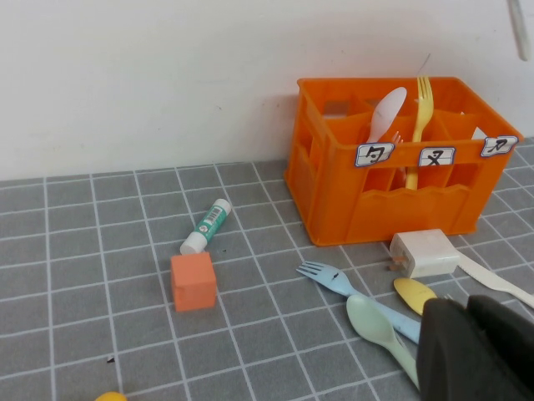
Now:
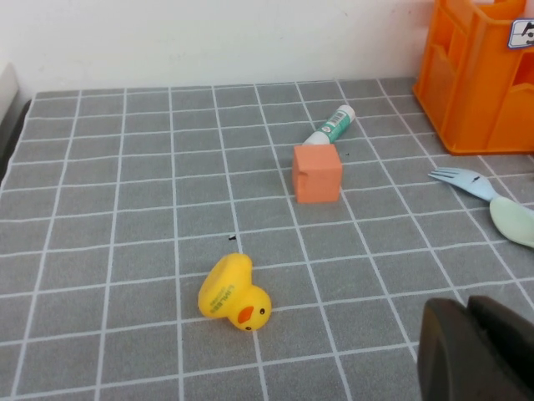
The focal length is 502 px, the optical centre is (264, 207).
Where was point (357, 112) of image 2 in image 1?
[234, 202]
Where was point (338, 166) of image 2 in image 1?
[211, 279]
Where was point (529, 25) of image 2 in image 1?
[371, 149]
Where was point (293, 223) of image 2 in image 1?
[171, 336]
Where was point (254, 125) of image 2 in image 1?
[133, 221]
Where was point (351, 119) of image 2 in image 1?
[228, 212]
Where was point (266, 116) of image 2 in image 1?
[146, 209]
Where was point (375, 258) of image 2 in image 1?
[247, 369]
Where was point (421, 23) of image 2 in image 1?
[289, 115]
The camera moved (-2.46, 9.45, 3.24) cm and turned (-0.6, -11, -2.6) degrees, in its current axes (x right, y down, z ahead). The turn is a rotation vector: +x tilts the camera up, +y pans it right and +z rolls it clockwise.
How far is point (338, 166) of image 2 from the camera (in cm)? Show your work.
Match in image 1: (211, 279)
Lens distortion: small
With the camera's turn undone = (211, 279) rotated by (0.6, 11, 2.6) degrees = (305, 273)
Parallax in y = 273 - 166 = 107 px
Pixels from centre = 273 - 207 = 66 px
Depth = (focal length * move down - pixels from centre * move ahead) / parallax = (502 * 9.45 - 66 * 3.24) / 107 = (4743.9 - 213.84) / 107 = 4530.06 / 107 = 42.3 cm
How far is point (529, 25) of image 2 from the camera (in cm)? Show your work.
Match in image 1: (371, 149)
Lens distortion: small
With the camera's turn undone = (371, 149) rotated by (0.6, 11, 2.6) degrees = (481, 147)
Parallax in y = 147 - 25 = 122 px
Pixels from centre = 147 - 207 = -60 px
Depth = (focal length * move down - pixels from centre * move ahead) / parallax = (502 * 9.45 - (-60) * 3.24) / 122 = (4743.9 - (-194.4)) / 122 = 4938.3 / 122 = 40.5 cm
